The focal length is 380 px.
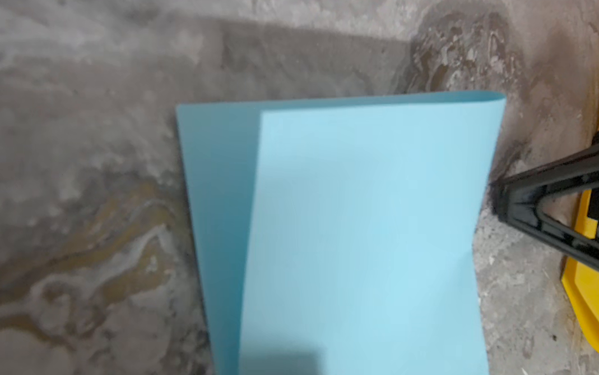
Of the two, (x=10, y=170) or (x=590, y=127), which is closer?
(x=10, y=170)

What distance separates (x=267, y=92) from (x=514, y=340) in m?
0.16

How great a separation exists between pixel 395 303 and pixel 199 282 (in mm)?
60

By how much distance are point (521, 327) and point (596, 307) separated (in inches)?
3.37

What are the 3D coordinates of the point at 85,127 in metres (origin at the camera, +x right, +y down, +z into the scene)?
(-0.036, -0.010, 0.067)

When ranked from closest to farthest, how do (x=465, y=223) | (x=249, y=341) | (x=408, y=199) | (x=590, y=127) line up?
(x=249, y=341) → (x=408, y=199) → (x=465, y=223) → (x=590, y=127)

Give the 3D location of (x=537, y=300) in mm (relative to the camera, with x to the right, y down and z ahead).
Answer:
(124, 55, 187)

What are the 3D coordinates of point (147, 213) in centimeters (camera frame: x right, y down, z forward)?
(-2.8, 0.4, 7.3)

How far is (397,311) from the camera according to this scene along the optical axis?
0.367 ft

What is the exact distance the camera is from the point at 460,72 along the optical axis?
138 millimetres

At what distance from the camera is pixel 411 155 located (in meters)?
0.11

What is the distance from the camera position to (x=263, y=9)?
8.7 centimetres

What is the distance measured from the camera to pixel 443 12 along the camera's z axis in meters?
0.13

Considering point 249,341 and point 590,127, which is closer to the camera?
point 249,341

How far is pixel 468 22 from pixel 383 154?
3.02 inches

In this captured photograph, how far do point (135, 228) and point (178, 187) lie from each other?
0.034ft

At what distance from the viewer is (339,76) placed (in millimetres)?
101

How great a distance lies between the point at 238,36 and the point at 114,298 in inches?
2.15

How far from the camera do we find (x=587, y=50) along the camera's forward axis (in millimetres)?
231

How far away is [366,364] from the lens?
105 millimetres

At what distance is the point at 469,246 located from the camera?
0.454 feet

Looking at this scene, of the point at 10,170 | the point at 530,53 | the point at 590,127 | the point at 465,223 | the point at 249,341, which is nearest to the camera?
the point at 10,170
